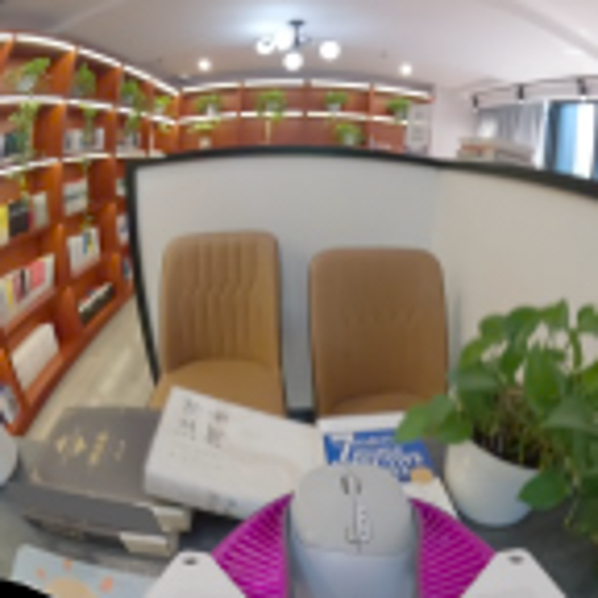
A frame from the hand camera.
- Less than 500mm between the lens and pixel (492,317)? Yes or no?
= Yes
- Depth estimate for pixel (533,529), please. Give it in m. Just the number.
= 0.313
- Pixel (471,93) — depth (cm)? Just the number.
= 358.0
